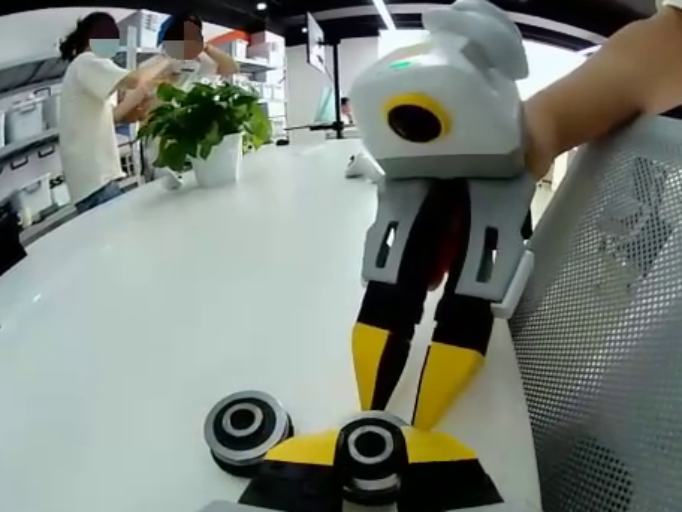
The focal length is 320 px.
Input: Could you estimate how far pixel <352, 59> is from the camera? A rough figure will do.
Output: 517 cm.
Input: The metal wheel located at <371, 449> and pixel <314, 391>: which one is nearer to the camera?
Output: The metal wheel located at <371, 449>.
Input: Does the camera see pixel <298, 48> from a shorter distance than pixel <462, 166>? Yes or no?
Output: No.
